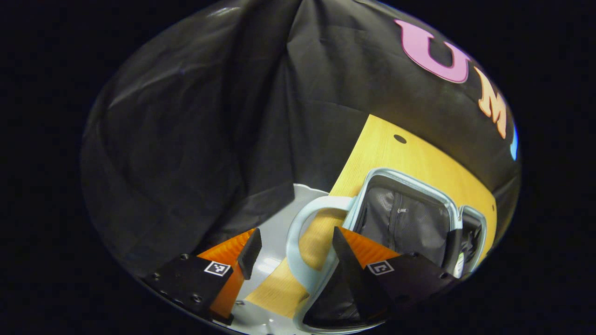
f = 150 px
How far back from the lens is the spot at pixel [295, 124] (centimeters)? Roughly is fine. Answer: It's about 71 centimeters away.
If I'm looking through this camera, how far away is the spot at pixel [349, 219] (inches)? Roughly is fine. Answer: 6 inches from the camera.
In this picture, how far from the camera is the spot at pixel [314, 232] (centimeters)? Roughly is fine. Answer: Roughly 21 centimeters from the viewpoint.
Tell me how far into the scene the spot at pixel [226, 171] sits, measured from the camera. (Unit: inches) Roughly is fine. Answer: I'd say 20 inches.
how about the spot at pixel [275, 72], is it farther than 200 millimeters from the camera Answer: yep
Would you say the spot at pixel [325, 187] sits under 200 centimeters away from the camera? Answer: yep
